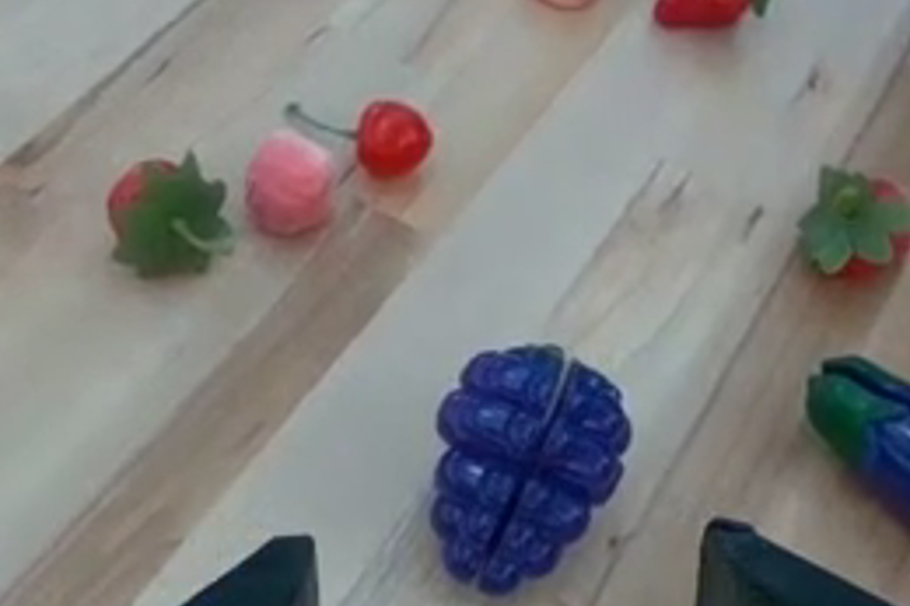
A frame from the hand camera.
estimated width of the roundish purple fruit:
0.045m
